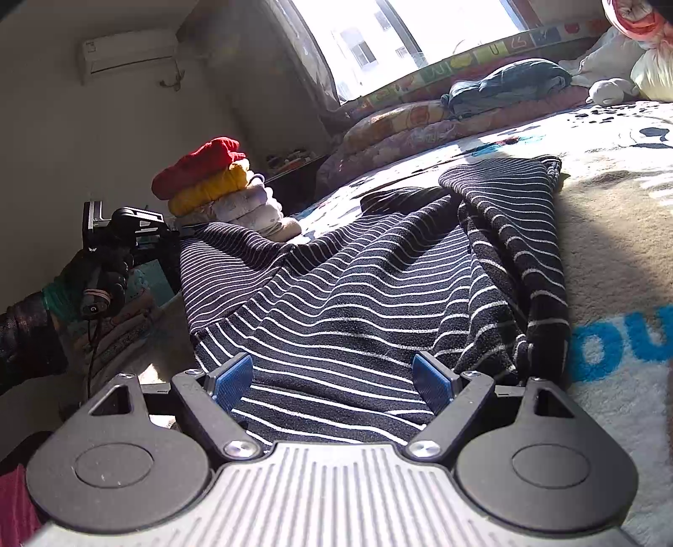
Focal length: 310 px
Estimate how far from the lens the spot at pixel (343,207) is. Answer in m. 0.730
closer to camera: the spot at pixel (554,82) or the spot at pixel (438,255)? spot at pixel (438,255)
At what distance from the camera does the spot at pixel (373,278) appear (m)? 0.222
